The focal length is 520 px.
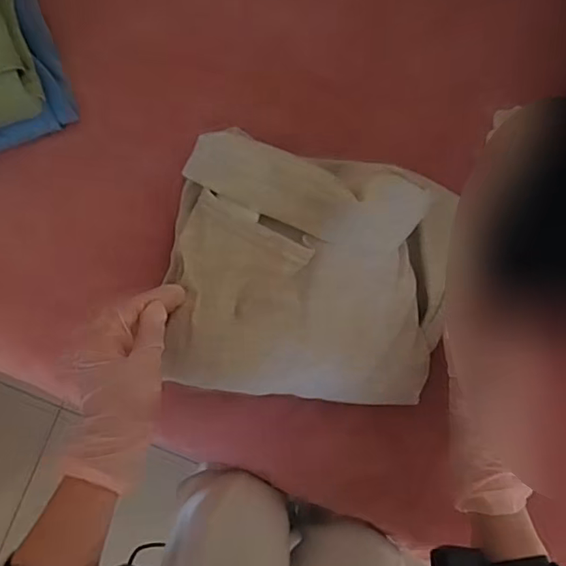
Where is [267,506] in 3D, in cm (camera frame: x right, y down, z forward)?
(-1.5, 22.2, 51.1)

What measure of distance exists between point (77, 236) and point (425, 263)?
0.334 meters

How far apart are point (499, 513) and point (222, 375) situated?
24.3 cm

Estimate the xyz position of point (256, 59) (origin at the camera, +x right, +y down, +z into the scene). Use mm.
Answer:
(-26, -223, 533)

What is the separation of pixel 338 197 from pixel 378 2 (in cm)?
21.7

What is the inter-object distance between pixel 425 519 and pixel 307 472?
0.397ft

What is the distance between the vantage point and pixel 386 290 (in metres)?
0.465

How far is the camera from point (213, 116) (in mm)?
532

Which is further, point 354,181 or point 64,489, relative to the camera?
point 354,181

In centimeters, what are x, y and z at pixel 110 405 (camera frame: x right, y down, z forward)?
(-11.9, 8.5, 36.1)

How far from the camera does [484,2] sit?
49.4cm

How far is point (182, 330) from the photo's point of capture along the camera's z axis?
0.455m

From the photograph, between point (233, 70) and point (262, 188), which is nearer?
point (262, 188)

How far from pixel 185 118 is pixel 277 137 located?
0.094m

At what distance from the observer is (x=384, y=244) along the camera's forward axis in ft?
1.499

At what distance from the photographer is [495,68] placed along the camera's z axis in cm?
50.1

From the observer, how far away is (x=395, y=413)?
1.614 feet

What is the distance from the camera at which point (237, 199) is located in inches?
17.98

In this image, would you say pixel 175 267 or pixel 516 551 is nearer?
pixel 516 551

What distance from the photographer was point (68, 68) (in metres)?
0.503

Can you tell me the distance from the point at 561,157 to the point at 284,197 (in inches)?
11.34

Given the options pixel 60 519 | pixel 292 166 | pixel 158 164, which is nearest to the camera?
pixel 60 519

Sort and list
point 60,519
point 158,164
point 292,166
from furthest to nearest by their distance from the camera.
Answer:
1. point 158,164
2. point 292,166
3. point 60,519
